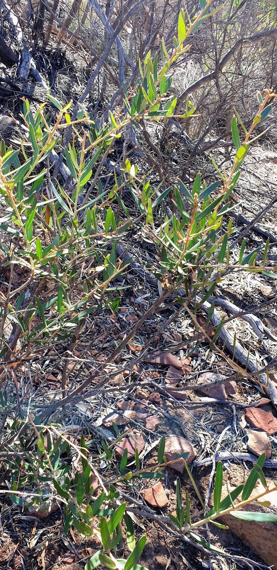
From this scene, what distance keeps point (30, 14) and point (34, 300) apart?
3699mm

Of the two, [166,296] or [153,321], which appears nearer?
[166,296]

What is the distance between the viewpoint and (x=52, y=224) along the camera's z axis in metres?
2.00

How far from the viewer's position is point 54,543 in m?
1.67

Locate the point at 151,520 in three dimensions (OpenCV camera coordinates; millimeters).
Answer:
(61, 1092, 1850)

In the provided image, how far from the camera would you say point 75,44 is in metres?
4.70

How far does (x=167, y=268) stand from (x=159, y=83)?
2.11ft

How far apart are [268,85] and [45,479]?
371 centimetres

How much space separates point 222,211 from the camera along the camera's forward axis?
1247 millimetres

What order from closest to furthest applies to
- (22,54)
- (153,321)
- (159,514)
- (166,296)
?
(166,296) < (159,514) < (153,321) < (22,54)

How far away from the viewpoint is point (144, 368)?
8.11 feet

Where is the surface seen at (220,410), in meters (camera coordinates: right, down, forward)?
(0.50, 0.75, 2.41)

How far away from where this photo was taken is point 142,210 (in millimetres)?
1369

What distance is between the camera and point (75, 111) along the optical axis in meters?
2.33

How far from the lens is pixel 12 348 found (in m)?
1.65

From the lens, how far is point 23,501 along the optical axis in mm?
1438

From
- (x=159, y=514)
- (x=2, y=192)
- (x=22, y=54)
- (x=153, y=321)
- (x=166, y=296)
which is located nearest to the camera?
(x=2, y=192)

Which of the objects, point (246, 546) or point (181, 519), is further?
point (246, 546)

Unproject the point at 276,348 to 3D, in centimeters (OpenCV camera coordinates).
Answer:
(98, 45, 285)

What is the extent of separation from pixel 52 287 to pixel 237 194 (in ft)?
7.79

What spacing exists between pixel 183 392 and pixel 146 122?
9.56ft

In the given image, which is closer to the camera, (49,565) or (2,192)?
(2,192)

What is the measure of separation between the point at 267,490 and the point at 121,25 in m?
2.71
